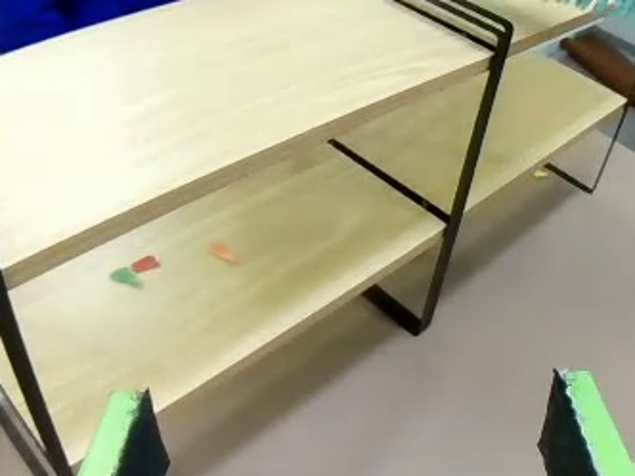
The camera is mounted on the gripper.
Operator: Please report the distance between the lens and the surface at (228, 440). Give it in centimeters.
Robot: About 62.6 cm
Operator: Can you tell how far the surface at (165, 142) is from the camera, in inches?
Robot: About 15.1 in
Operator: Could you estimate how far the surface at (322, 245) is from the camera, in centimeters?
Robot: About 60.0 cm
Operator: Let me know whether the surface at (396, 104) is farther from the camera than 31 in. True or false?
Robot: False
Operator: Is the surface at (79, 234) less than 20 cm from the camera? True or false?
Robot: False
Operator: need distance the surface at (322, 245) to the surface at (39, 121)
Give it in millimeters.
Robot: About 282 mm
